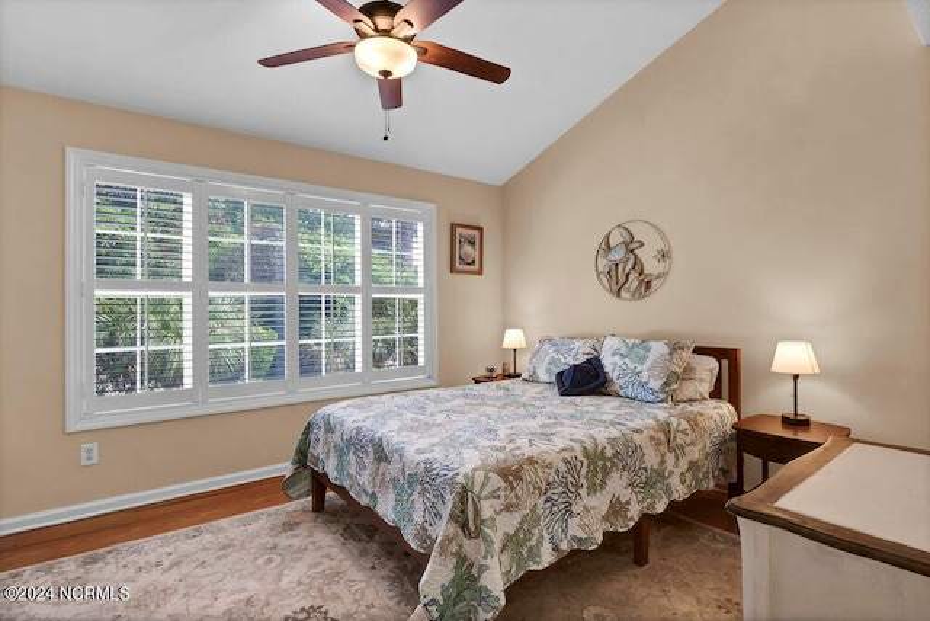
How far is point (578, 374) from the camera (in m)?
3.10
